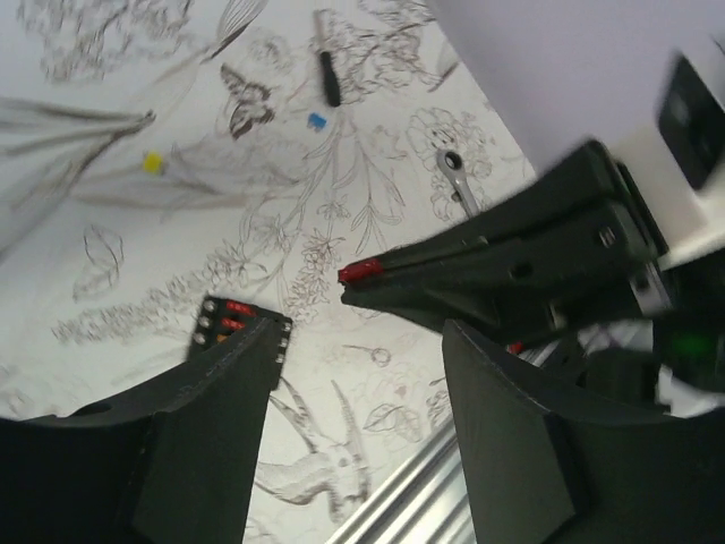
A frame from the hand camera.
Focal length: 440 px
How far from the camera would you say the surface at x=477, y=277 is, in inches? 7.5 inches
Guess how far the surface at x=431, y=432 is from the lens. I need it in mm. 470 millimetres
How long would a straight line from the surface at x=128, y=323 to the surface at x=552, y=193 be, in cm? 34.4 centimetres
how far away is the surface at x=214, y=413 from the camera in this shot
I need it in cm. 9.2 centimetres
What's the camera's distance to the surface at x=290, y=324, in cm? 43.2 centimetres
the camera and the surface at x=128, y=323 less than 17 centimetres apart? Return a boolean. false
